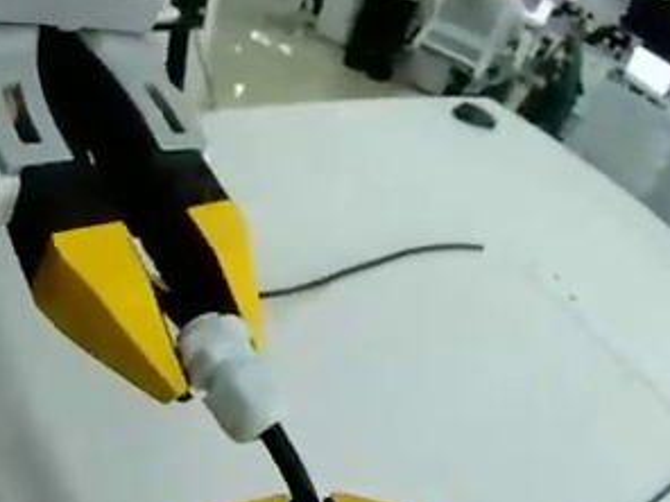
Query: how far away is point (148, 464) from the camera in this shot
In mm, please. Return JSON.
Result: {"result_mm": 261}
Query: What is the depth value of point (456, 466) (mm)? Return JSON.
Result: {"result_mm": 320}
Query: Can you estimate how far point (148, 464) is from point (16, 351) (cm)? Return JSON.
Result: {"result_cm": 13.3}
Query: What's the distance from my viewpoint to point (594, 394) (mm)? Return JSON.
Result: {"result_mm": 418}
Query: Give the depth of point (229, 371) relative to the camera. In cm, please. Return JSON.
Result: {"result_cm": 10.7}
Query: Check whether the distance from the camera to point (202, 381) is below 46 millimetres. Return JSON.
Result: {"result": false}
